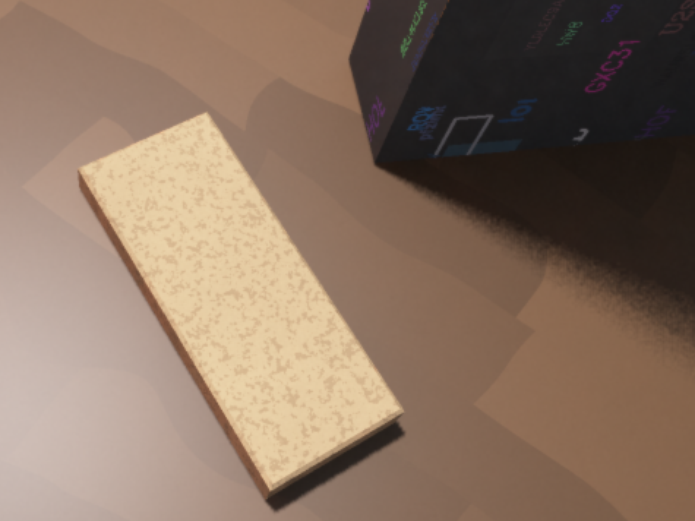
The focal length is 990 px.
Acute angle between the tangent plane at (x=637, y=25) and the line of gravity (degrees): 0
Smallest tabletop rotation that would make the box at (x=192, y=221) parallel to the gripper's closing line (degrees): 59
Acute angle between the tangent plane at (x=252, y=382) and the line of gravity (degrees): 90
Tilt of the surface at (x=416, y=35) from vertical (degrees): 0
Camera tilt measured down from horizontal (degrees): 62
